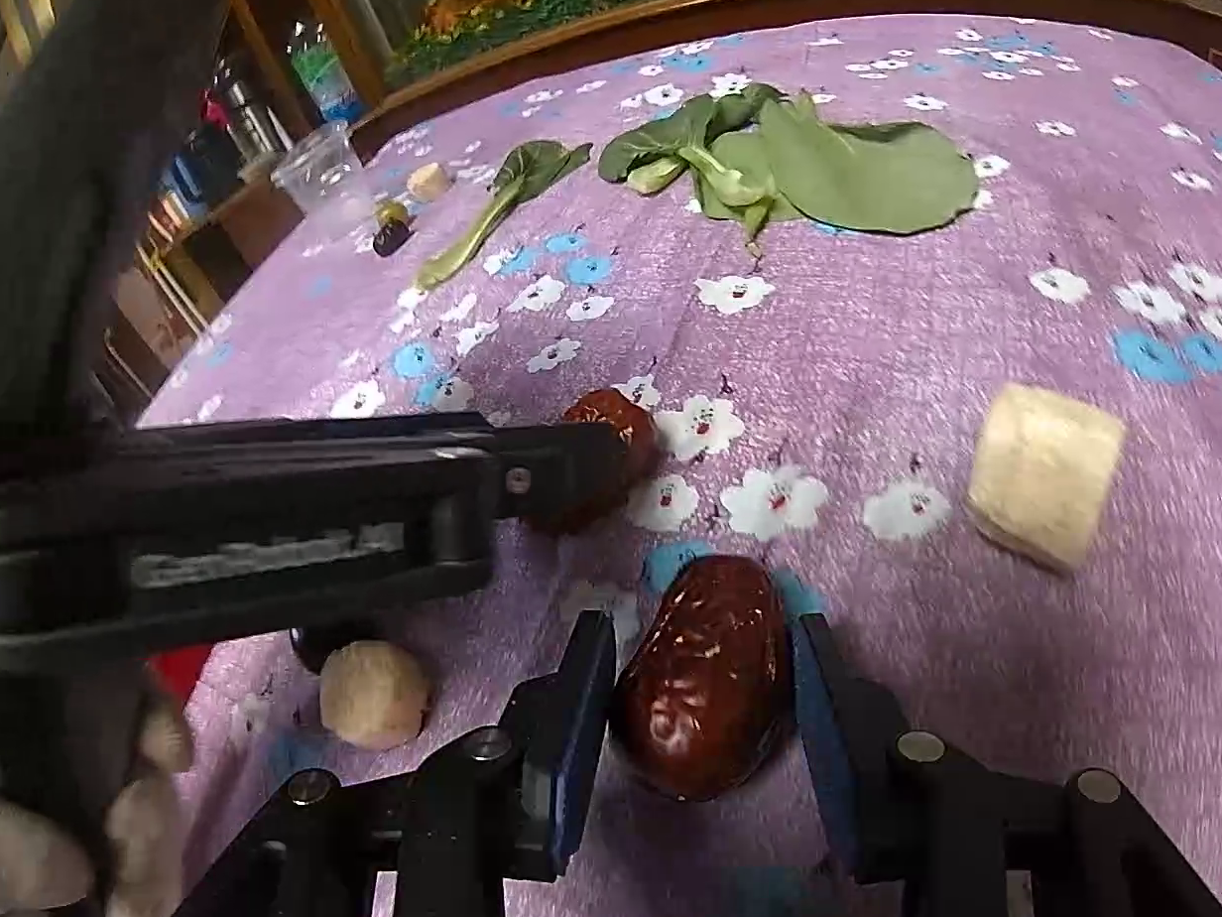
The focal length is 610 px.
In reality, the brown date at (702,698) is 3.1 centimetres wide.
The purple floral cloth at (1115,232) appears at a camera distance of 18.8 centimetres.
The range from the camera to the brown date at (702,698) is 9.9 centimetres.
